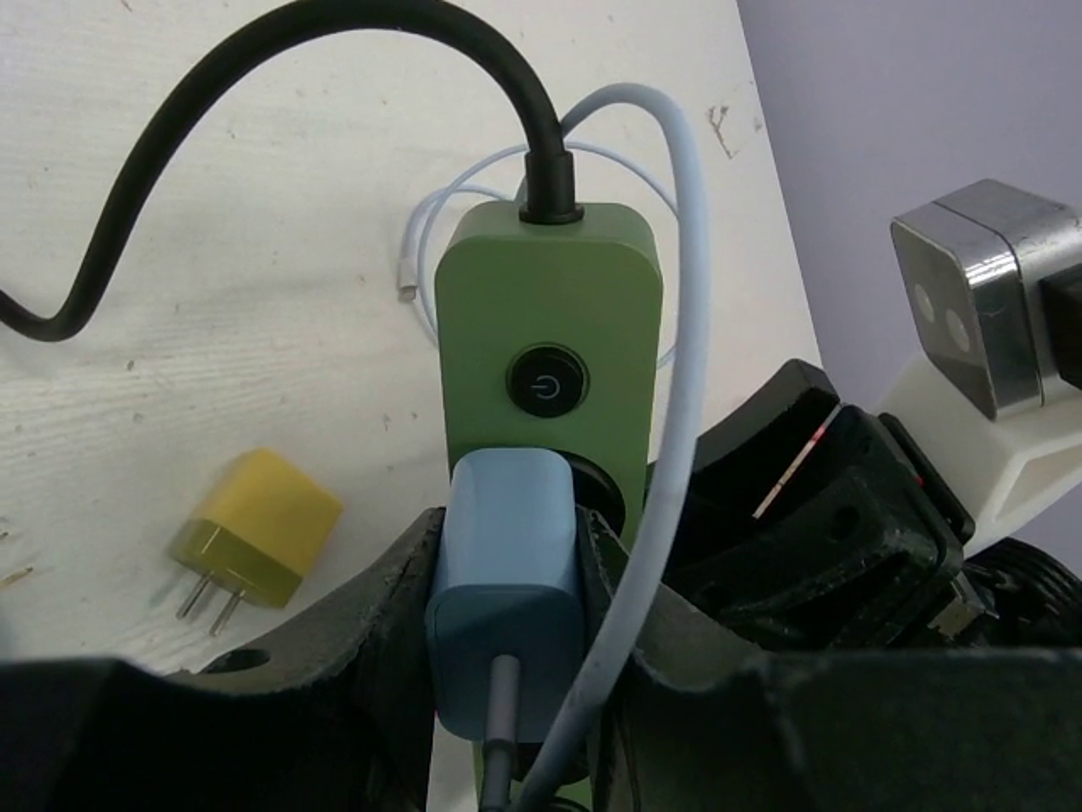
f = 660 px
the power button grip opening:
1.5 cm.
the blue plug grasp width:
2.5 cm.
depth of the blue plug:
11.1 cm.
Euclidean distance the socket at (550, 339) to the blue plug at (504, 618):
5.4 cm.
